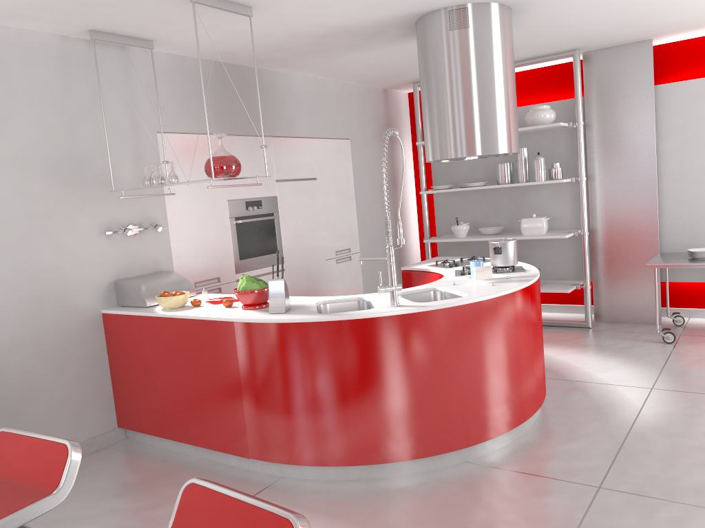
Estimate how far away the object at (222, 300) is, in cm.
386.6
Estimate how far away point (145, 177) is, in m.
3.861
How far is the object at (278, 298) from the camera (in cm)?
332.0
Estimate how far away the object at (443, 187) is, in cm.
638.1
